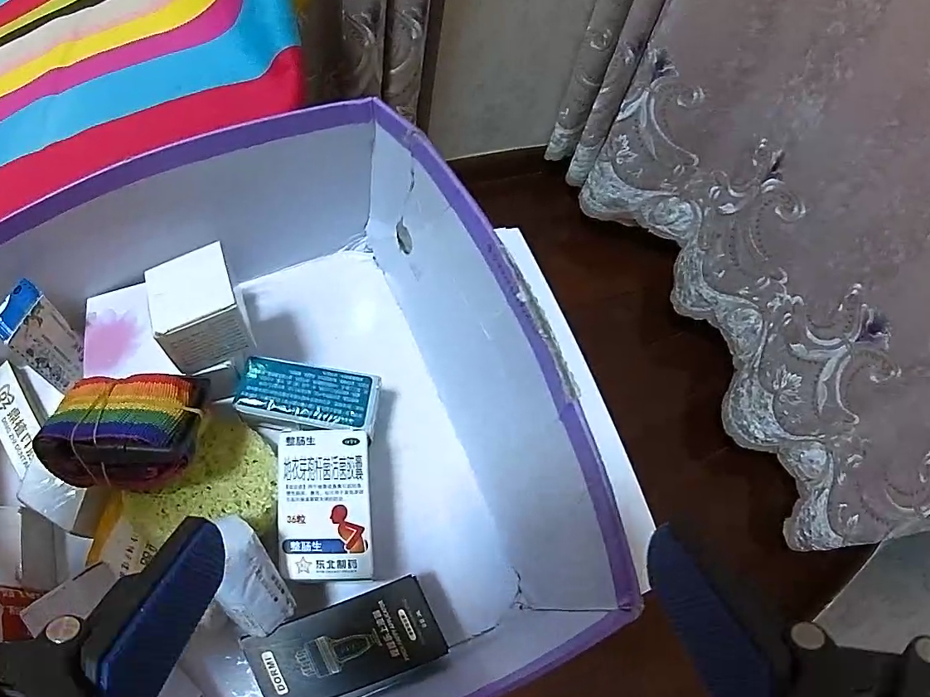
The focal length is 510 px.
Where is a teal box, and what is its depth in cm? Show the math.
Pixel: (307, 393)
Endpoints: (234, 387), (374, 410)
Size in the image = sqrt((374 - 234)**2 + (410 - 387)**2) = 142 px
Physical size ~ 7.1 cm
Depth = focal length * physical size / size in the image = 510 * 7.1 / 142 = 25.5 cm
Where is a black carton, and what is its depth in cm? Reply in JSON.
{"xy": [348, 643], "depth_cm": 18.6}
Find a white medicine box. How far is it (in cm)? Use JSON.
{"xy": [327, 506], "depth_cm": 21.0}
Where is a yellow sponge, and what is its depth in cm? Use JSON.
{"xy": [211, 490], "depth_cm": 20.9}
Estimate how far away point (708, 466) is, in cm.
81.6
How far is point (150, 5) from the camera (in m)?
0.28
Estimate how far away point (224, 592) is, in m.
0.17
